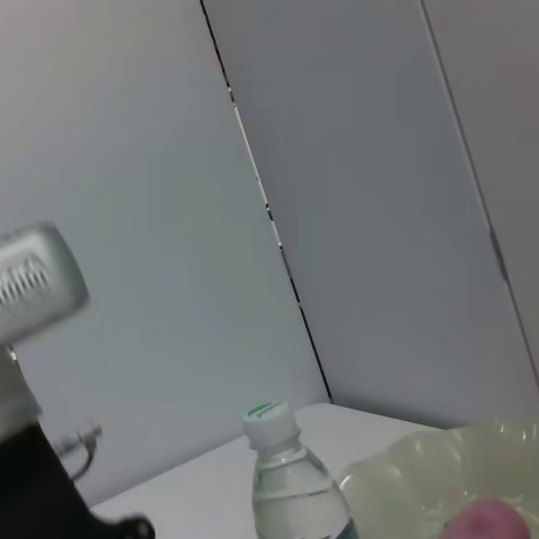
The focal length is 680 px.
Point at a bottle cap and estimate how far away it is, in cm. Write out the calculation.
Position in the image: (271, 423)
Edges: (245, 433), (294, 416)
Size in the image = √((294 − 245)² + (433 − 416)²) = 52 px
Actual size ≈ 3.1 cm
Depth = focal length × actual size / size in the image = 680 × 3.1 / 52 = 40.5 cm
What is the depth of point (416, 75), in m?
0.636
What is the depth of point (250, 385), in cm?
97.5
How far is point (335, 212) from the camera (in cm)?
83.5
